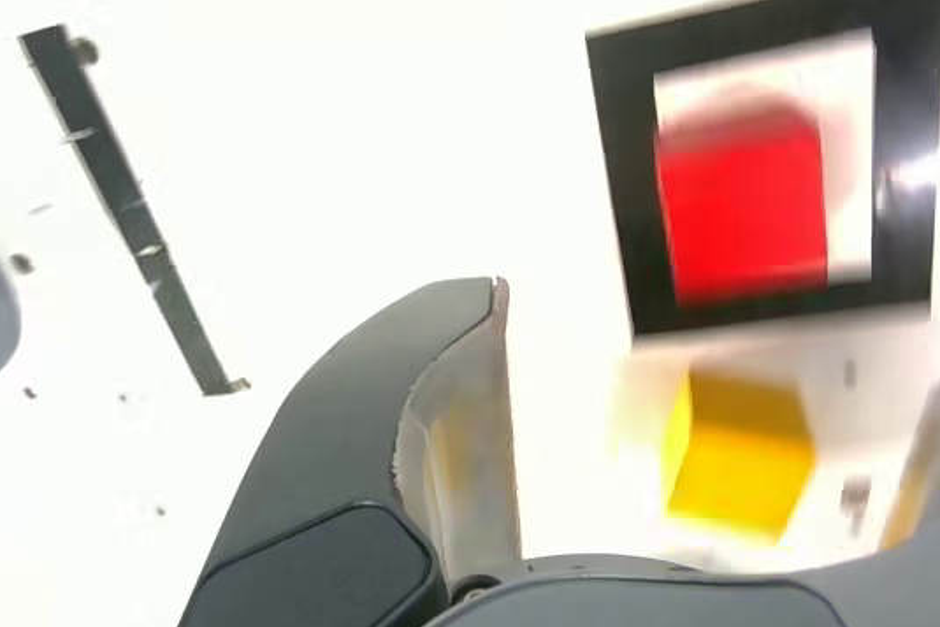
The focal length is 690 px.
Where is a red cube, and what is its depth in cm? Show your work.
Location: (742, 208)
Edges: (665, 215), (823, 191)
Size in the image = √((823 − 665)² + (215 − 191)²) = 160 px
Actual size ≈ 4.0 cm
Distance = focal length × actual size / size in the image = 690 × 4.0 / 160 = 17.2 cm
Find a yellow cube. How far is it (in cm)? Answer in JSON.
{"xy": [738, 457], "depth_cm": 22.4}
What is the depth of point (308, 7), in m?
0.216
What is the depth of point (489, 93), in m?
0.218
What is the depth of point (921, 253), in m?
0.217
